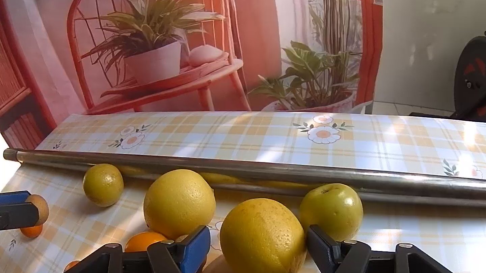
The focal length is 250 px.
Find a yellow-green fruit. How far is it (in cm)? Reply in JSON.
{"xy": [261, 237], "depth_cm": 13.5}
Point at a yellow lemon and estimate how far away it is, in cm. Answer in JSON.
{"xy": [102, 182], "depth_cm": 21.9}
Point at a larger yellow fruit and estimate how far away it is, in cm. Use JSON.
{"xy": [181, 200], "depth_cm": 17.9}
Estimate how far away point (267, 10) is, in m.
0.54
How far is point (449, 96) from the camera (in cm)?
100.9
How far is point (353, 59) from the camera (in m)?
0.70
